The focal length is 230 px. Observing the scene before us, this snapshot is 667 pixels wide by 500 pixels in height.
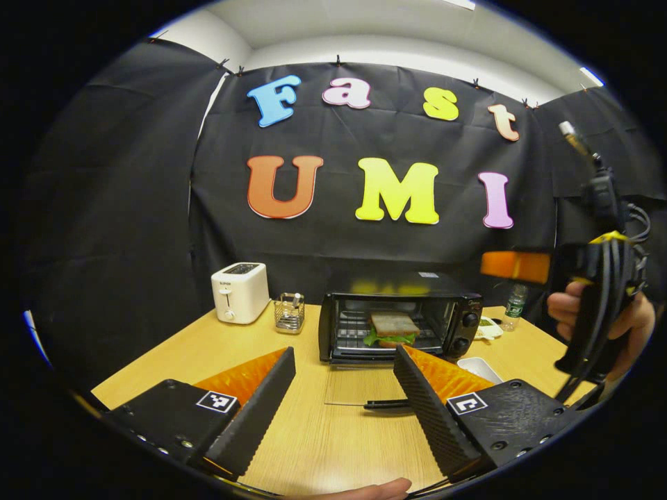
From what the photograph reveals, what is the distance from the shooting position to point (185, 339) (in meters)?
0.41

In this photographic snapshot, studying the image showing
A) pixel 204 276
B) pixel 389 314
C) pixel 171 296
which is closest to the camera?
pixel 389 314

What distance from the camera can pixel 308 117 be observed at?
0.76 m

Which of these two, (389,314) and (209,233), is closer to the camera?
(389,314)

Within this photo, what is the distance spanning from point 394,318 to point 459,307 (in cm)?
15.4

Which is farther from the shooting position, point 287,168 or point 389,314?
point 287,168

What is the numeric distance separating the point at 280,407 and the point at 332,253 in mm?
604

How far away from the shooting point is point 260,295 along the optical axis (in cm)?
62.5

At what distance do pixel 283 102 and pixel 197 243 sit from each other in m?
0.78

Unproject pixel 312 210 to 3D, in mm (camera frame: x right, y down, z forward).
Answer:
(-78, -164, 792)

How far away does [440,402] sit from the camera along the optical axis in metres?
0.06

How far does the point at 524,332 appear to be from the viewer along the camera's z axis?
43.2 centimetres

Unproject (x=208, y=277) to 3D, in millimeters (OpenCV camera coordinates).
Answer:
(-541, 129, 839)

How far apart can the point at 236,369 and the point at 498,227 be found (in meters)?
0.99

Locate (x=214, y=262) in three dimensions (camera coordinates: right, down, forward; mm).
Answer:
(-500, 54, 834)

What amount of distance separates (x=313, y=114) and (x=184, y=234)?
75.7 centimetres

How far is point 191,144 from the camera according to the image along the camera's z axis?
2.258 ft

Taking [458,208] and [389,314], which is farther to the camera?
[458,208]

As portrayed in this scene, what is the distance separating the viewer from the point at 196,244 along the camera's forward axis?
31.44 inches

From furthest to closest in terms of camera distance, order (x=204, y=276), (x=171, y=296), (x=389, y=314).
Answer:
(x=204, y=276)
(x=171, y=296)
(x=389, y=314)

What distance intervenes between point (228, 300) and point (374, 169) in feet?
2.28

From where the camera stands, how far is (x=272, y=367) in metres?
0.11

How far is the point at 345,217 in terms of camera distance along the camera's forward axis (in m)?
0.79
